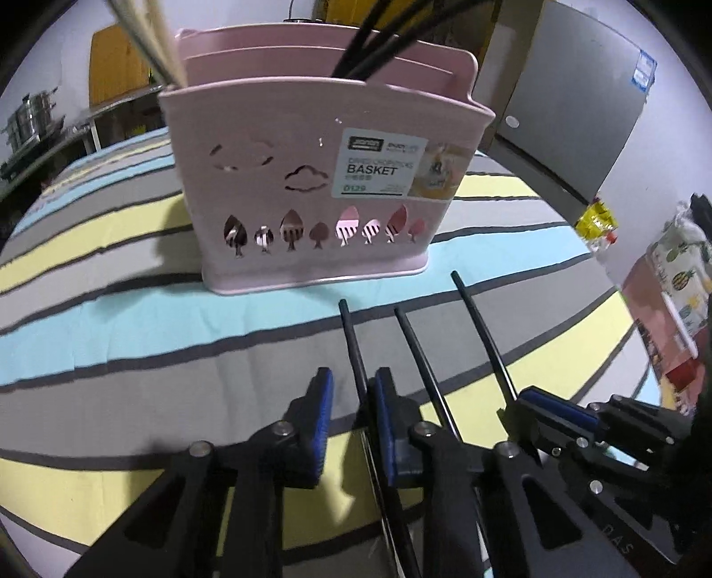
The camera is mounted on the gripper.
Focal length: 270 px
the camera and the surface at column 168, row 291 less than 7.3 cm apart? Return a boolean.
false
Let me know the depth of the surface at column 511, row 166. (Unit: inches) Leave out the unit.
34.6
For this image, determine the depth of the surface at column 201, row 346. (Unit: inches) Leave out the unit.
4.7
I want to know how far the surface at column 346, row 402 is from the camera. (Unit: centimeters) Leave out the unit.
11.9
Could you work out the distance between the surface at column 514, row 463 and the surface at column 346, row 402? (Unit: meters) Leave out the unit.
0.078
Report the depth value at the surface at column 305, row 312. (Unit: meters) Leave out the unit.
0.141
